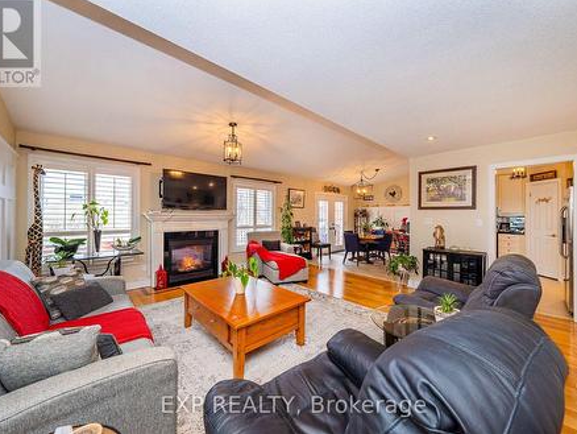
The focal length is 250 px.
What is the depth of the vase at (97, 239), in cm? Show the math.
Endpoints: (97, 229), (97, 252)
Real size ≈ 33.2 cm
Size in pixels = 252 − 229 = 23 px
Distance from the camera = focal length × real size / size in pixels = 250 × 33.2 / 23 = 360.9 cm
